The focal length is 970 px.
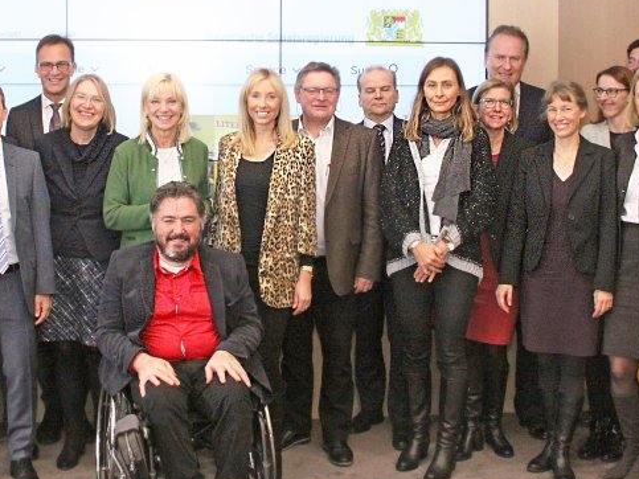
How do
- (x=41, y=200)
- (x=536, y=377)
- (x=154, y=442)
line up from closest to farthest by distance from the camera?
1. (x=154, y=442)
2. (x=41, y=200)
3. (x=536, y=377)

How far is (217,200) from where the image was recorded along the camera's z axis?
3806mm

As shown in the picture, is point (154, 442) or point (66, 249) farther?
point (66, 249)

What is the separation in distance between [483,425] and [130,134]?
2295 millimetres

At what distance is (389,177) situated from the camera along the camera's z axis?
3944 mm

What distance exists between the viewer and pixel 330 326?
4.09 m

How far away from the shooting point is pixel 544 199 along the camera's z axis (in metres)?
3.84

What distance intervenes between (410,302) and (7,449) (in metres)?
1.89

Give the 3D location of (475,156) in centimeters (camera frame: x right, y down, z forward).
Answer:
(60, -32, 385)

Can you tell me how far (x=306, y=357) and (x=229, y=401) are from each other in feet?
3.86

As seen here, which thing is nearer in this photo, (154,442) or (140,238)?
(154,442)

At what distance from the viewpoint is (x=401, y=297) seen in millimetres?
3941

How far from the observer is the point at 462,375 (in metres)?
3.94

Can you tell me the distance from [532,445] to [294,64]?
2221 mm

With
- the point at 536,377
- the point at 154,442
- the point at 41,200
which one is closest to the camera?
the point at 154,442

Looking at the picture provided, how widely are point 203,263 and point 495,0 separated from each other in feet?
8.60

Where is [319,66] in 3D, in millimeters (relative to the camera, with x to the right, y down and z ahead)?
(-2, -704, 3983)

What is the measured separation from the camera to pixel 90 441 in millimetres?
4306

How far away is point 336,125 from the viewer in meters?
4.04

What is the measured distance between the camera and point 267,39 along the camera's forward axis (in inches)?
200

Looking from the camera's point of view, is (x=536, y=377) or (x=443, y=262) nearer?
(x=443, y=262)

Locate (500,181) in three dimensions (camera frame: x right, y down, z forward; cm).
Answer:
(72, -23, 396)

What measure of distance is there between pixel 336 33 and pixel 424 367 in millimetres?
1972
